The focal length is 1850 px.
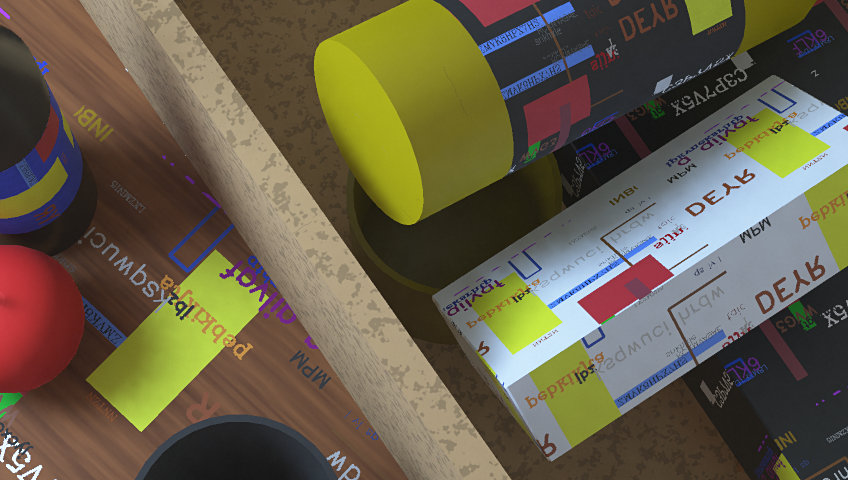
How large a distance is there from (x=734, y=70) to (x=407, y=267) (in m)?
0.173

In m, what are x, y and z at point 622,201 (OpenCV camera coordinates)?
(0.079, -0.015, 0.738)

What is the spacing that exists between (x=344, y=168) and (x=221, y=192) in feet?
0.226

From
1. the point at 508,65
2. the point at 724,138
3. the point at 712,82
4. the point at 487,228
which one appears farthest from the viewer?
the point at 487,228

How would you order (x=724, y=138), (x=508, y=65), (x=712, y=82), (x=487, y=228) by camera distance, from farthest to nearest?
(x=487, y=228), (x=712, y=82), (x=724, y=138), (x=508, y=65)

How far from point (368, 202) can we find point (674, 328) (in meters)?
0.210

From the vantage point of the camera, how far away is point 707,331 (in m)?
0.689

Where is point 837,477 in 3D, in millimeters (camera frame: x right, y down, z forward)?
(160, 92, 720)

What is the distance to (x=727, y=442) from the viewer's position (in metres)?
0.779

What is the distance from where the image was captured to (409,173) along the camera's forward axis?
673mm

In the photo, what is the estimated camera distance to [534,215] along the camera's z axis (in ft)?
2.813

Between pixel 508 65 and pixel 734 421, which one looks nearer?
pixel 508 65

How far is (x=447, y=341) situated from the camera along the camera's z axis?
0.838m

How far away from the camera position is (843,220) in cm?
69.1

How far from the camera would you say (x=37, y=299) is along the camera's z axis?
0.794 m

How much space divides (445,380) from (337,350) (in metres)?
0.077

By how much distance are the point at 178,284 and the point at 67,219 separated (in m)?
0.060

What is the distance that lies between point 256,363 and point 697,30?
0.264 meters

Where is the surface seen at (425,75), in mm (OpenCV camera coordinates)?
(1, -59, 663)

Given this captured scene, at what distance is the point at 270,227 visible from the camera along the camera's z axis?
0.735 metres

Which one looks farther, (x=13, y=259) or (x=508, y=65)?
(x=13, y=259)

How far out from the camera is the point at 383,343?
0.671 m
